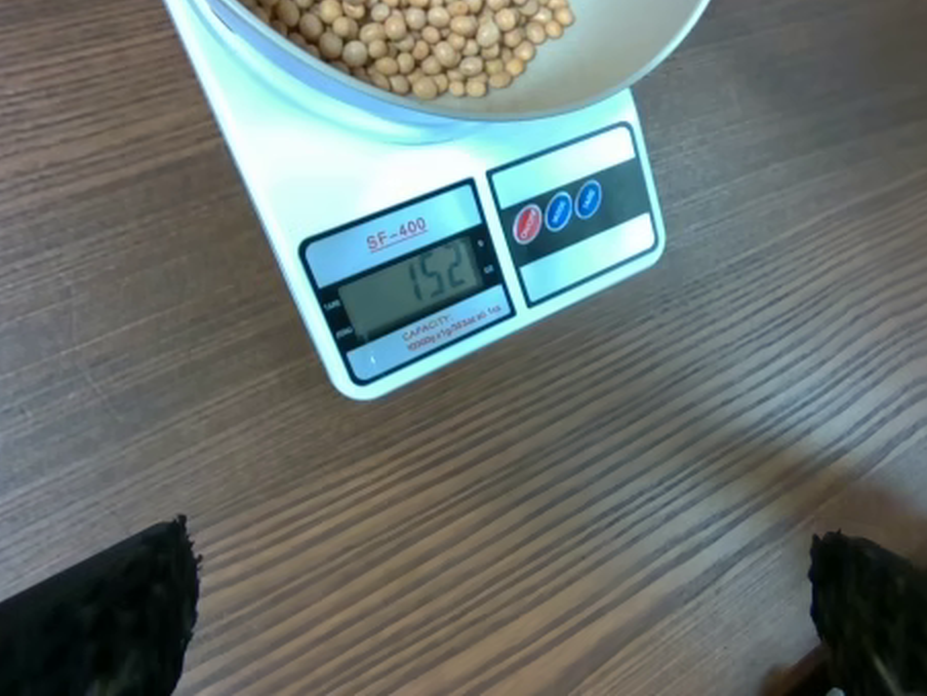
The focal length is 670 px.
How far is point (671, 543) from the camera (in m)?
0.319
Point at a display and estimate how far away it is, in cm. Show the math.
Position in the image: (398, 294)
Edge pixels: (349, 315), (474, 262)
Apparent span = √((474 - 349)² + (315 - 262)²) = 136 px
Real span ≈ 4.9 cm
Depth = focal length · real span / apparent span = 670 · 4.9 / 136 = 24.1 cm
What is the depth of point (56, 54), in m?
0.208
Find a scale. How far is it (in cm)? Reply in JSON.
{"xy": [452, 226], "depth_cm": 24.3}
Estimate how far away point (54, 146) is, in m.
0.209
